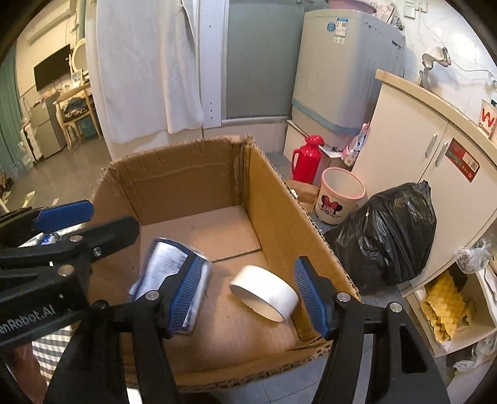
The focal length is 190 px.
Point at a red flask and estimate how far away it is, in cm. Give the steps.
Pixel: (307, 158)
Edges: (292, 154), (320, 161)
Size in pixels = sqrt((320 - 292)^2 + (161 - 154)^2) = 29 px
Real size: about 14.7 cm
Distance from the camera = focal length * real size / size in pixels = 190 * 14.7 / 29 = 96.3 cm
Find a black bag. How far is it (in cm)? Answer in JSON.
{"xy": [388, 236], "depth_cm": 57.6}
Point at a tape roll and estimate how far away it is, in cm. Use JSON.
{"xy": [264, 292], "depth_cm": 18.3}
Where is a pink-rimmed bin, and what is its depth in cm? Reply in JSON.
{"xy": [340, 195], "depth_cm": 79.5}
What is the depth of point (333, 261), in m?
0.142
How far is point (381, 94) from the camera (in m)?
0.571
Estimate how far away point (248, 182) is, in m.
0.311
